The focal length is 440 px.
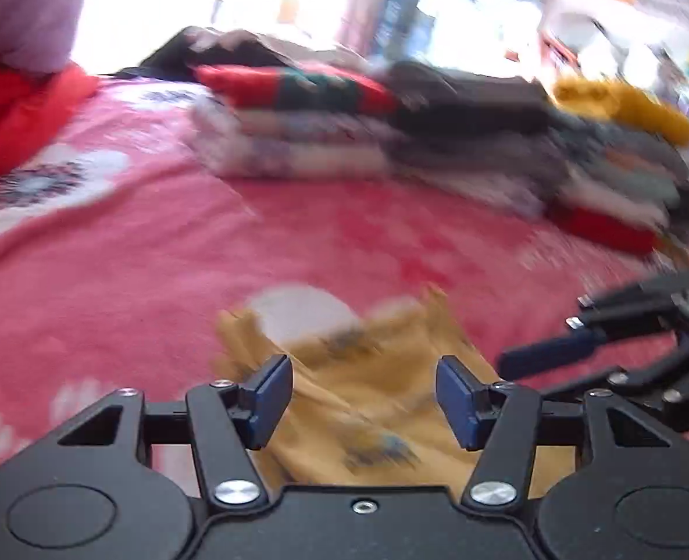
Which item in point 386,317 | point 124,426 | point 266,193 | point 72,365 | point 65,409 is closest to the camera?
point 124,426

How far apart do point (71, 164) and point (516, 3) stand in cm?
199.9

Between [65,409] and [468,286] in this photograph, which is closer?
[65,409]

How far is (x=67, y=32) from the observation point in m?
0.399

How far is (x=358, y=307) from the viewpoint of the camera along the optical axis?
0.300 m

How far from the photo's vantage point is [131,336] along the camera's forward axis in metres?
0.226

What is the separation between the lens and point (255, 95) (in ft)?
1.300

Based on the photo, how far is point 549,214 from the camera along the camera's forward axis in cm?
56.5

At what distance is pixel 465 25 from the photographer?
167.0 centimetres

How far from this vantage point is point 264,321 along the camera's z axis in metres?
0.266

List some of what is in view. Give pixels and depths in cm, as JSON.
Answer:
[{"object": "small yellow printed garment", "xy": [364, 379], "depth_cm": 23.9}, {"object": "pink flowered bedspread", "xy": [132, 251], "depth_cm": 28.9}]

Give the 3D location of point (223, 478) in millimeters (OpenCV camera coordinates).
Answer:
(-20, 33, 64)

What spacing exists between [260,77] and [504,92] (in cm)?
30.6

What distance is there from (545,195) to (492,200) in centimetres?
8.4

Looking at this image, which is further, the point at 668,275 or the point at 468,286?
the point at 468,286

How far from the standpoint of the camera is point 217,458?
7.1cm

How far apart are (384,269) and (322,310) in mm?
80

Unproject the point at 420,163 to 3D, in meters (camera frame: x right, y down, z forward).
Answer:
(0.096, -0.149, 0.535)
